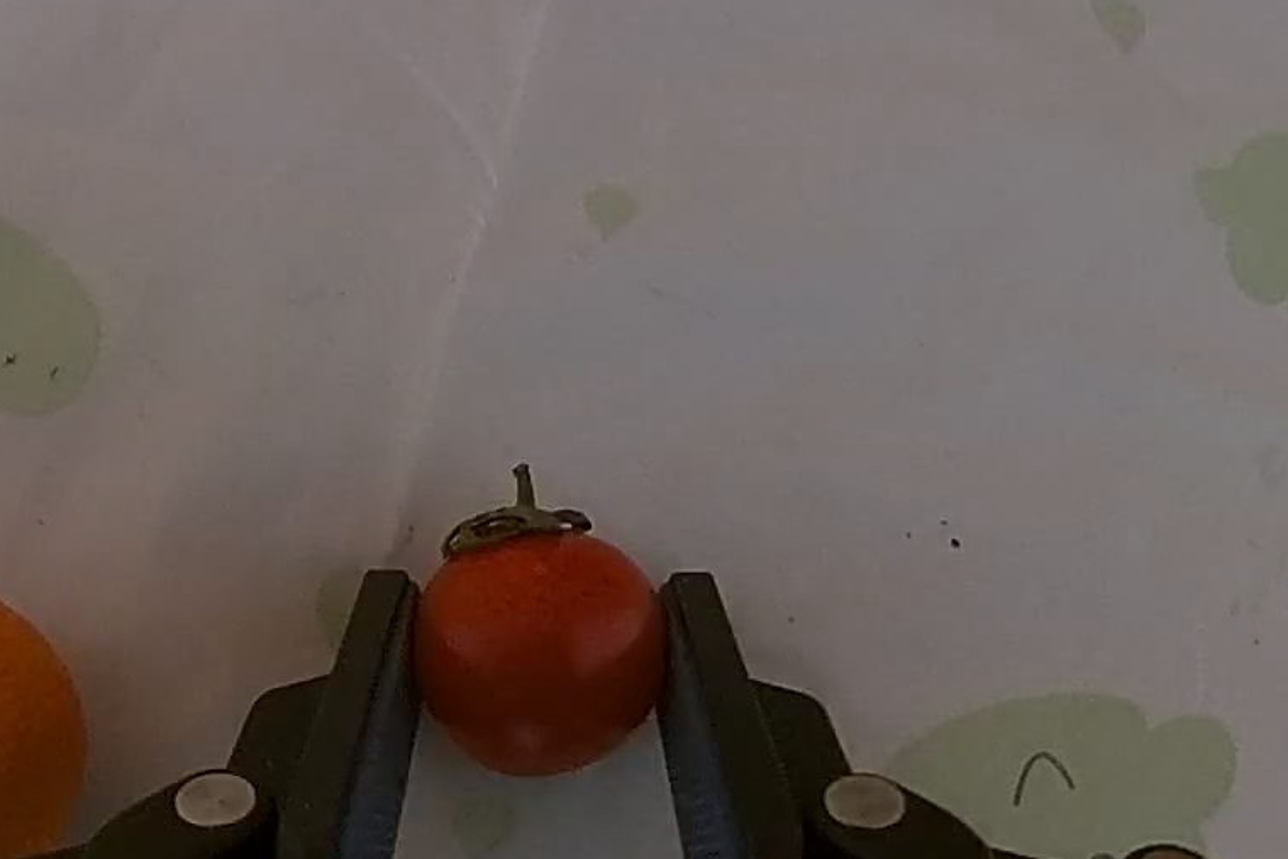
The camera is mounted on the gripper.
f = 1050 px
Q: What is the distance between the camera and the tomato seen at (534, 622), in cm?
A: 10.7 centimeters
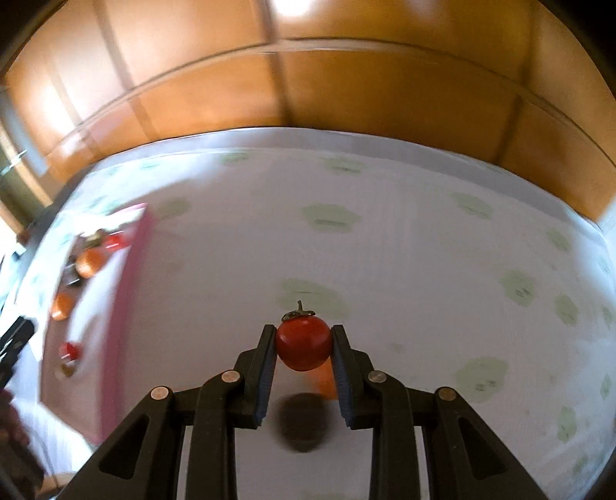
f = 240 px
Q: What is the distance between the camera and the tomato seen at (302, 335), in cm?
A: 10.7 centimeters
